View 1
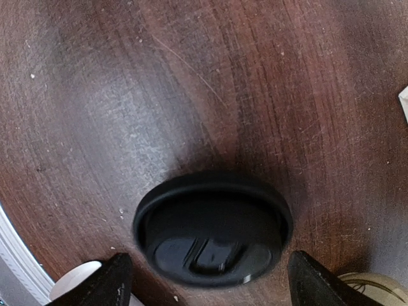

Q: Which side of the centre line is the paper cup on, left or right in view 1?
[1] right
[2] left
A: [2]
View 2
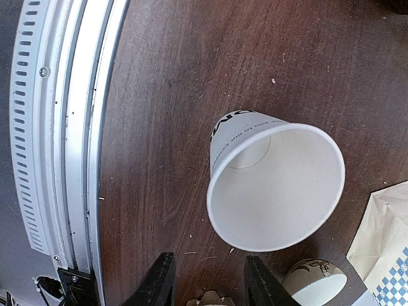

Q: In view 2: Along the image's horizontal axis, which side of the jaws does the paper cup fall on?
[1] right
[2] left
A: [1]
